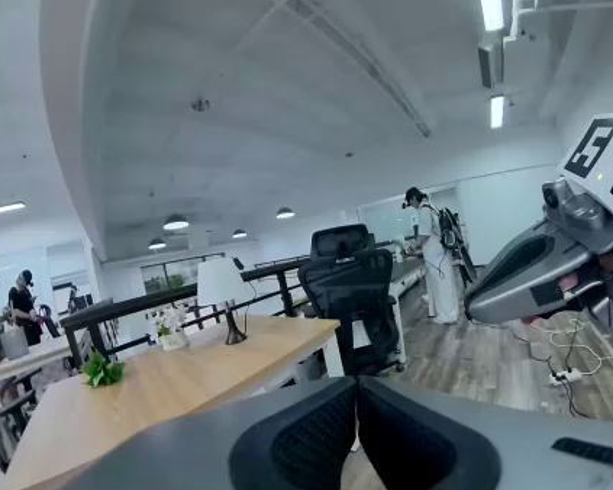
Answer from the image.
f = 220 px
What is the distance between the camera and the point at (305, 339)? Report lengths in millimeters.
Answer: I'd say 809 millimeters.
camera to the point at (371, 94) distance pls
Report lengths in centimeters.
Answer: I'd estimate 358.2 centimeters.
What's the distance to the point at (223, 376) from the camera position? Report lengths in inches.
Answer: Roughly 25.0 inches.
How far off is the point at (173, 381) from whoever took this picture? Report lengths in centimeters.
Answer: I'd say 64.5 centimeters.
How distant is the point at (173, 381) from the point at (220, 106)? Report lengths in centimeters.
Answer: Somewhere around 411.3 centimeters.
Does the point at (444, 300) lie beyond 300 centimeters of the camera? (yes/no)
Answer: no
